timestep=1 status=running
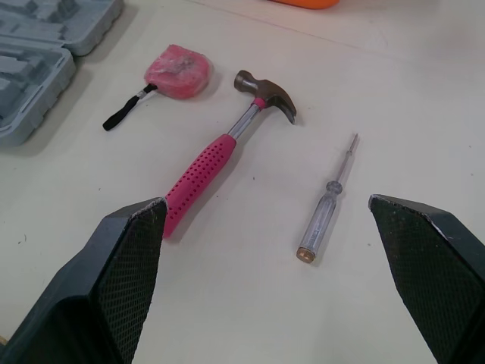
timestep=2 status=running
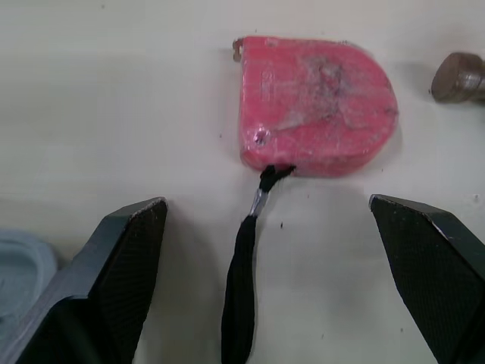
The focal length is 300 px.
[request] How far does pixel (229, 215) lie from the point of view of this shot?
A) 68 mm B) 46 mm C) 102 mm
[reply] C
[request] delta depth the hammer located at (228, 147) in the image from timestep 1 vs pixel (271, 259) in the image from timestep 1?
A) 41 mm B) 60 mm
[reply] A
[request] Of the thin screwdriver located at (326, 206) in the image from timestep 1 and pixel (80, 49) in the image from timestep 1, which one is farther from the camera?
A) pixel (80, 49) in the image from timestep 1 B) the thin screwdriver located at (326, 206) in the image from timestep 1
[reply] A
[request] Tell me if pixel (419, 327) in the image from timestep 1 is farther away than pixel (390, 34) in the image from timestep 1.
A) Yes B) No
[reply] B
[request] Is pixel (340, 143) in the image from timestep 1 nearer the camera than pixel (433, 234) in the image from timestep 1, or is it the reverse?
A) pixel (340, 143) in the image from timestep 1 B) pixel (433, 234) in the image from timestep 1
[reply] B
